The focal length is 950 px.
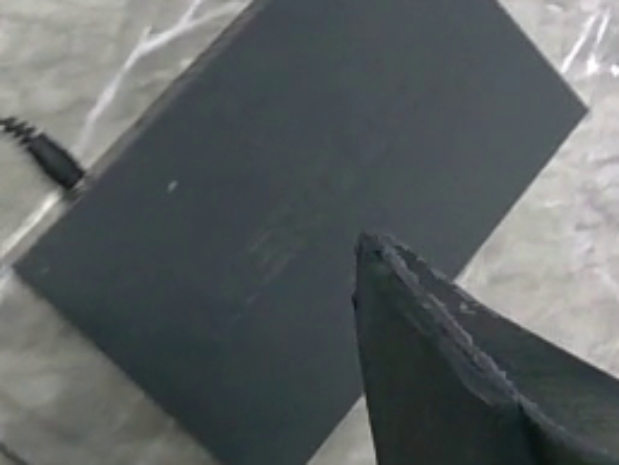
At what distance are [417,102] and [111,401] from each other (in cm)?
12.5

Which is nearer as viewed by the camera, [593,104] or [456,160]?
[456,160]

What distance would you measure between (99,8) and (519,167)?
137 millimetres

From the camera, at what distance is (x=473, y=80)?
29.0 centimetres

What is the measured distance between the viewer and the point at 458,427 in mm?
97

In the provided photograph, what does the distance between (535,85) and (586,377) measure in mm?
217

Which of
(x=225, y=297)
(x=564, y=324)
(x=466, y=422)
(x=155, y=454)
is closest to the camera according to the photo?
(x=466, y=422)

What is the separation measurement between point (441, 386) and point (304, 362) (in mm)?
171

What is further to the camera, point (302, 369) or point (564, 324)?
point (564, 324)

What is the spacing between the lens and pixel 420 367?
0.11 meters

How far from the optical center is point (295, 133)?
0.875 feet

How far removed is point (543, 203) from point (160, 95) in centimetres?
14.0

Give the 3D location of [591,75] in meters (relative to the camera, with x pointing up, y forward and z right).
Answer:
(0.056, 0.340, 0.099)

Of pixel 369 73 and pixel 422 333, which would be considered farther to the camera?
pixel 369 73

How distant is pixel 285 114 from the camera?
265mm

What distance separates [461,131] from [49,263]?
129 mm

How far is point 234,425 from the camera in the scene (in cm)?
26.4

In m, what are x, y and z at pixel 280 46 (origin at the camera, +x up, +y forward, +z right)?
(0.052, 0.263, -0.008)

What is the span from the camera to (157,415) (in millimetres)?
280

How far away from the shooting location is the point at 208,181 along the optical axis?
25.6 cm

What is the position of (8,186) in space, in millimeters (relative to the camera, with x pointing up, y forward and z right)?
(13, 259, -85)

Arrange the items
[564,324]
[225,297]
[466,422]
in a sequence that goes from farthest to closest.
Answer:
[564,324], [225,297], [466,422]

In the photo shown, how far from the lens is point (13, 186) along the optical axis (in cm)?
26.0
